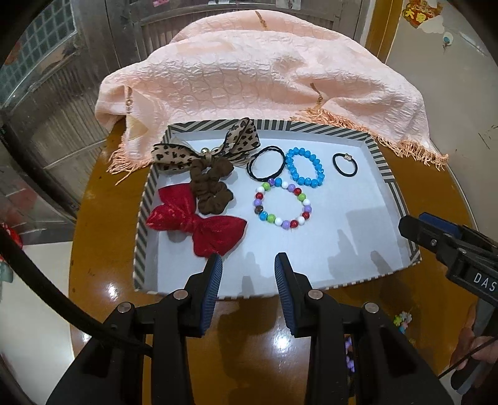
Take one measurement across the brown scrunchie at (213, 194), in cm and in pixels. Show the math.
True size ≈ 4.3 cm
Edge pixels: (190, 186), (226, 185)
Size in pixels = √((226 - 190)² + (186 - 185)²) = 36 px
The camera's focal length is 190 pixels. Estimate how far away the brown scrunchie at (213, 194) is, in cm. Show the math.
Depth = focal length × true size / size in pixels = 190 × 4.3 / 36 = 22.7 cm
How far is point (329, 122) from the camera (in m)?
0.317
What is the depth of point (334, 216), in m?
0.226
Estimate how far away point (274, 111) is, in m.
0.325
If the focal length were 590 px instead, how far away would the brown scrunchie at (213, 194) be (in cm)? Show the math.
Depth = focal length × true size / size in pixels = 590 × 4.3 / 36 = 70.5 cm
